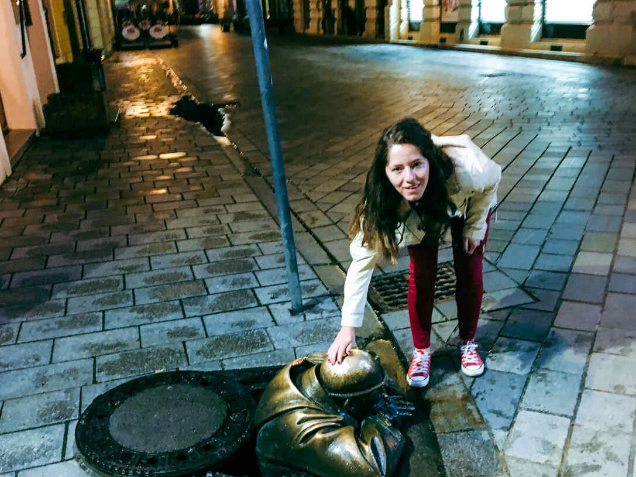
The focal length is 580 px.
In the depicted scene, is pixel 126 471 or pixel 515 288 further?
pixel 515 288

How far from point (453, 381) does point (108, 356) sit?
190cm

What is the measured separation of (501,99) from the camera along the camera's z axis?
1027 centimetres

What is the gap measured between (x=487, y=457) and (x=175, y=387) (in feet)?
4.95

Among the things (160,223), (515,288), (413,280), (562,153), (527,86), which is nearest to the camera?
(413,280)

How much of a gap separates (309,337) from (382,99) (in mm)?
8238

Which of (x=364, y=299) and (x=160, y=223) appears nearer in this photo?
(x=364, y=299)

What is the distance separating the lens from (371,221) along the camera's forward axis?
2.43m

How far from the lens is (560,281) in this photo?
12.5 feet

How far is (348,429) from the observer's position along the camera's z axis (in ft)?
7.65

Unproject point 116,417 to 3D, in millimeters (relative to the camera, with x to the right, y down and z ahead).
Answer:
(-935, 828, 2712)

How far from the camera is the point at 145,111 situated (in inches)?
442

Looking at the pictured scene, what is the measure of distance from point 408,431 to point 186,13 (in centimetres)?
7285

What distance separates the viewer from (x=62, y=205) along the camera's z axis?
232 inches

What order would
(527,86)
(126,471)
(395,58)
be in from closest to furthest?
1. (126,471)
2. (527,86)
3. (395,58)

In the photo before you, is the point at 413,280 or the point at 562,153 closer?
the point at 413,280

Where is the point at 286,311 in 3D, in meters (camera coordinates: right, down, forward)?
(-0.20, 0.46, 3.66)

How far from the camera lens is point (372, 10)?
89.7 ft

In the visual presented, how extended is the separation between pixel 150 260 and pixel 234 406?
2.06 metres

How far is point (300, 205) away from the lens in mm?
5610

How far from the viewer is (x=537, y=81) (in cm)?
1221

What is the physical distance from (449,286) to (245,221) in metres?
2.10

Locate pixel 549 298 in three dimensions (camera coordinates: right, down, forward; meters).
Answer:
(1.47, 0.38, 3.61)
